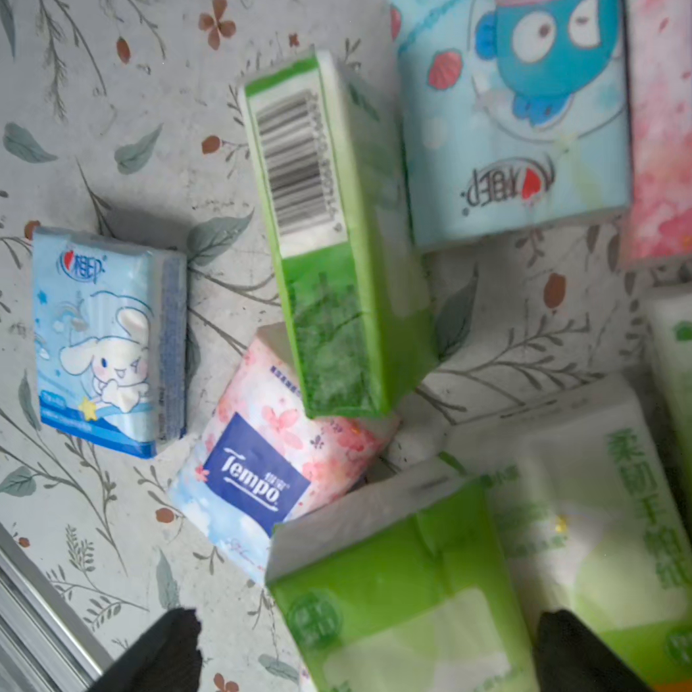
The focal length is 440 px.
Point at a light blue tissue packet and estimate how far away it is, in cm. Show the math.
Pixel: (109, 301)
Endpoints: (109, 239), (109, 448)
Size in pixels = 448 - 239 = 209 px
Real size ≈ 7.3 cm
Depth = focal length * real size / size in pixels = 440 * 7.3 / 209 = 15.4 cm
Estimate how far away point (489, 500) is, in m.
0.124
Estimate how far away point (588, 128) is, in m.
0.101
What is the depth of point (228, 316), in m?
0.176
